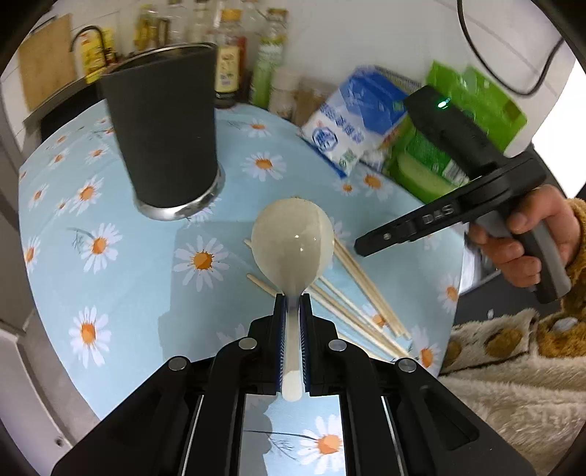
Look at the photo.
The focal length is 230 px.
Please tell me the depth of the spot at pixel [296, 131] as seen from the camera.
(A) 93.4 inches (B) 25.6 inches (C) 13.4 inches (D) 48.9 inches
(C)
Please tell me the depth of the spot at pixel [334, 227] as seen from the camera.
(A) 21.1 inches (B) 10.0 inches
(B)
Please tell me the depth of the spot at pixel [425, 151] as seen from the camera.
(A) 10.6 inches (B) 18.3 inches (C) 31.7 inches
(A)
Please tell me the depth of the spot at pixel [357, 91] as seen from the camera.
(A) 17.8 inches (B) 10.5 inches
(B)
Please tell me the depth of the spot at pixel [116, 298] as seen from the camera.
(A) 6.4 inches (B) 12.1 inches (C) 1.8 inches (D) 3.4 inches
(A)
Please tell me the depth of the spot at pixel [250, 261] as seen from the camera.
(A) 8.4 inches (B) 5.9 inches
(A)
